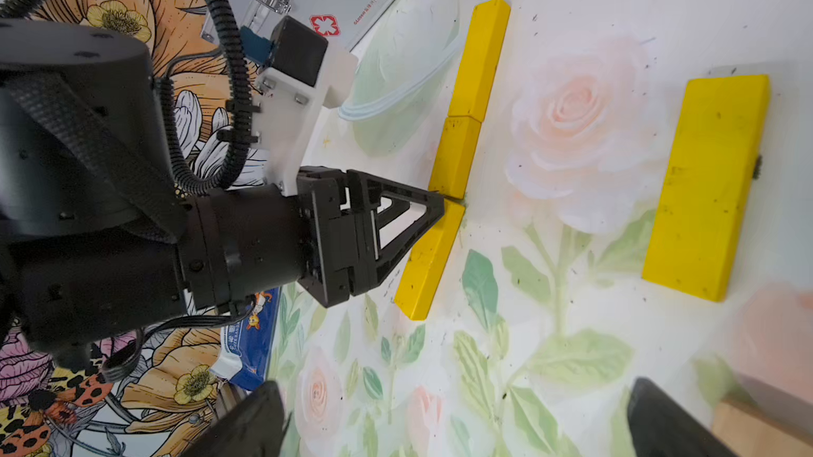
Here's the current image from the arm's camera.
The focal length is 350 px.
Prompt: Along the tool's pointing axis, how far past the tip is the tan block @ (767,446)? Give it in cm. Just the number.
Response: 1.3

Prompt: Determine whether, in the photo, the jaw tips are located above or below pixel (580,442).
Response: above

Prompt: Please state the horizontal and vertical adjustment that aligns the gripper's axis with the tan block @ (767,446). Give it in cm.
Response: right: 11.1, down: 4.4

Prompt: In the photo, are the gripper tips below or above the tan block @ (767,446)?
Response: above

